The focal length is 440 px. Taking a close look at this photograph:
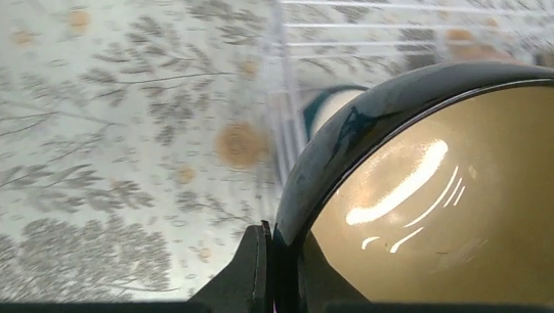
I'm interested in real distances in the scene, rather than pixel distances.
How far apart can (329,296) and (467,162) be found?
9.8cm

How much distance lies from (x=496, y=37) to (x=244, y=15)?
0.310 metres

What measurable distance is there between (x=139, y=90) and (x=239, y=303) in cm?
30.3

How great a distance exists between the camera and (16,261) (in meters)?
0.308

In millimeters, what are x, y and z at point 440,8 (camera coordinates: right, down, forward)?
(181, -163, 485)

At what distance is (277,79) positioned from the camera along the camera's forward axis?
0.400 metres

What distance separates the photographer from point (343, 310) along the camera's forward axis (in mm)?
35

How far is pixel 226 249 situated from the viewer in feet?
1.192

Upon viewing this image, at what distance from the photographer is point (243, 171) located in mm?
377

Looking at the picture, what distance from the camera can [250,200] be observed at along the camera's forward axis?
0.376 m

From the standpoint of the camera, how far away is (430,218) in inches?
6.58

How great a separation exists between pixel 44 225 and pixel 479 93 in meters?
0.309

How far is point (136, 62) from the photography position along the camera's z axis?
35.6cm

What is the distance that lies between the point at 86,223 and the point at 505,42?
49.1 centimetres

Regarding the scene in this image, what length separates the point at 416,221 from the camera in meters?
0.167

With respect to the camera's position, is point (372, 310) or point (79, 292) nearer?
point (372, 310)

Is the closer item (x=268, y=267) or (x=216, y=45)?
(x=268, y=267)

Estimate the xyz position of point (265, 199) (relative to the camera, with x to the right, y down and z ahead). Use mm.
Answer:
(-9, 38, 381)

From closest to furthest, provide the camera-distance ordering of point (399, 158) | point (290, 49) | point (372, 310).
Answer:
point (372, 310), point (399, 158), point (290, 49)

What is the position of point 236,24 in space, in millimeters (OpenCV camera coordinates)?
(-35, -116, 392)

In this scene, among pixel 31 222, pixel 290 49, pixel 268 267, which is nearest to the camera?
pixel 268 267

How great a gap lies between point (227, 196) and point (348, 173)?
273 millimetres

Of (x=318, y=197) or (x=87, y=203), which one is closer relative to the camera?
(x=318, y=197)
